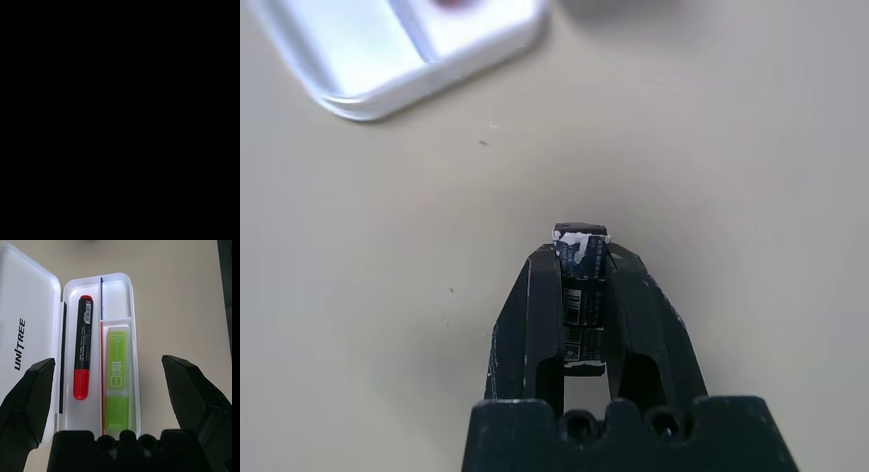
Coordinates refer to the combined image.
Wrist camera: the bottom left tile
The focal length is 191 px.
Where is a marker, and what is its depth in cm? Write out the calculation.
Position in the image: (83, 346)
Edge pixels: (79, 400), (85, 295)
Size in pixels = √((85 - 79)² + (400 - 295)²) = 105 px
Real size ≈ 12.6 cm
Depth = focal length · real size / size in pixels = 191 · 12.6 / 105 = 22.9 cm
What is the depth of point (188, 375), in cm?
9.0
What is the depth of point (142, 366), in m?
0.213
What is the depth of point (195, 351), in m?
0.204
